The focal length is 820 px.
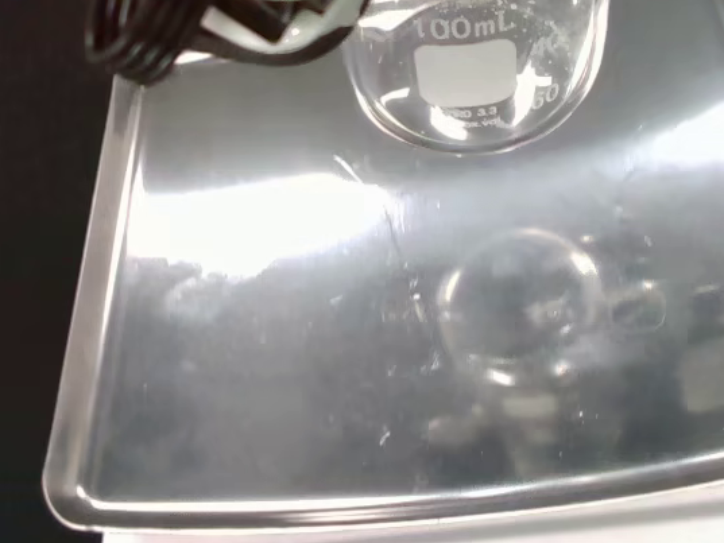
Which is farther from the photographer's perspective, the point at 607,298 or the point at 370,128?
the point at 370,128

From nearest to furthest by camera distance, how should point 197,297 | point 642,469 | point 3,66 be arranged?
point 642,469
point 197,297
point 3,66

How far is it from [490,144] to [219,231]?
0.08 metres

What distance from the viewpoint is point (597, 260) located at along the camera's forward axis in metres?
0.20

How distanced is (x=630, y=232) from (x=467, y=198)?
4.1 cm

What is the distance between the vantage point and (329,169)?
23.0 centimetres

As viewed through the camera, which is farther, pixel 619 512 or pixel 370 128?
pixel 370 128

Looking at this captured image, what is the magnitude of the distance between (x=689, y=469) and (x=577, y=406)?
0.98 inches

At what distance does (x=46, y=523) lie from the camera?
203mm

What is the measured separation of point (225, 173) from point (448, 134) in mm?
65

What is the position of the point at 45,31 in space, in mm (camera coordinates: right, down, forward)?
(-113, -86, 294)

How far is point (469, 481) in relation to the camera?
0.579ft

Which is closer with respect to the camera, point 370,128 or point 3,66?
point 370,128

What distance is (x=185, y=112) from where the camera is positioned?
256 mm

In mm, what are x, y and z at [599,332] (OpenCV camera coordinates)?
(53, 14, 187)

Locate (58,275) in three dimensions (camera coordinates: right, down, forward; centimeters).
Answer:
(-8.8, 0.1, 23.7)

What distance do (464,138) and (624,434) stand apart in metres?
0.09

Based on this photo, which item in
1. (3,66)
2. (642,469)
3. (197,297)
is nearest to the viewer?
(642,469)

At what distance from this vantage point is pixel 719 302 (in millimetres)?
184

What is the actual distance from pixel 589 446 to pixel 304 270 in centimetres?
8.4

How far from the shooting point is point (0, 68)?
291 millimetres

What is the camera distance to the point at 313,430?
0.19 metres

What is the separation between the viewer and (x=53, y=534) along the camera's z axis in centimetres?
20.1
